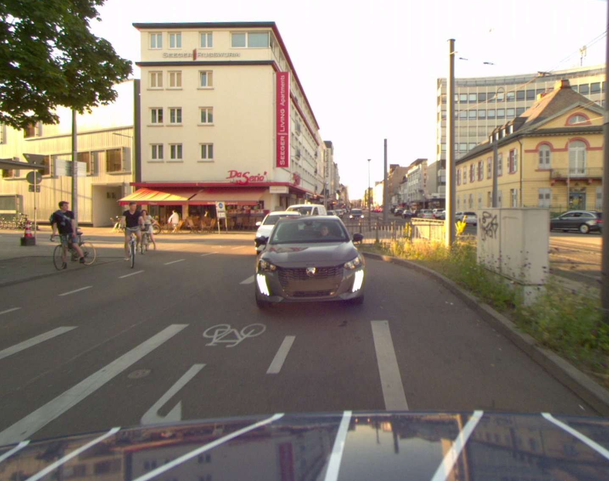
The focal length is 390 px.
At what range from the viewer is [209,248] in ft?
54.7

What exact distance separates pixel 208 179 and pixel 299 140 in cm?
1676

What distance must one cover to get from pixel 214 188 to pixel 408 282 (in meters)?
24.6

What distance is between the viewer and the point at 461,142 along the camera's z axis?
71530mm

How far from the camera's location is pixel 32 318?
711 cm

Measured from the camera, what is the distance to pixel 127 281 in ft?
33.2

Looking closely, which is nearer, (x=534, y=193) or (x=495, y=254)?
(x=495, y=254)

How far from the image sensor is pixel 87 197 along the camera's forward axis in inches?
1386

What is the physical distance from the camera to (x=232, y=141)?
3046 centimetres

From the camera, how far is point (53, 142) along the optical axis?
36.9 meters

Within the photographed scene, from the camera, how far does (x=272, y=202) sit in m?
30.6

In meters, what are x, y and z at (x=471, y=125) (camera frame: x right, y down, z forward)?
(32.79, -22.39, 70.80)

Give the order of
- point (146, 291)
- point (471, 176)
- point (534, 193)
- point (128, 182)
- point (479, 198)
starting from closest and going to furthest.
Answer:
point (146, 291)
point (128, 182)
point (534, 193)
point (479, 198)
point (471, 176)

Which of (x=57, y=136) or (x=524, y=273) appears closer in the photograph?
(x=524, y=273)

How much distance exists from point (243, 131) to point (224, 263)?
64.9 ft

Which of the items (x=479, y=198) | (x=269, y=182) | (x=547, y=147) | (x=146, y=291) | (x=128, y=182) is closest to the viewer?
(x=146, y=291)

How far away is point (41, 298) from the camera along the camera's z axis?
338 inches

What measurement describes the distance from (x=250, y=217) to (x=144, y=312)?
23554mm

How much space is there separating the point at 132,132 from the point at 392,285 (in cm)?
2985

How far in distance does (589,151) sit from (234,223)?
107 feet

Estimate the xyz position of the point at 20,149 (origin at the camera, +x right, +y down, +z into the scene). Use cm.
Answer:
(-2651, -878, 3962)

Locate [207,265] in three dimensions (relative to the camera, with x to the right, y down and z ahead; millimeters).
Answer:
(-2873, 729, 12302)

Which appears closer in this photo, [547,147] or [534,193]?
[534,193]
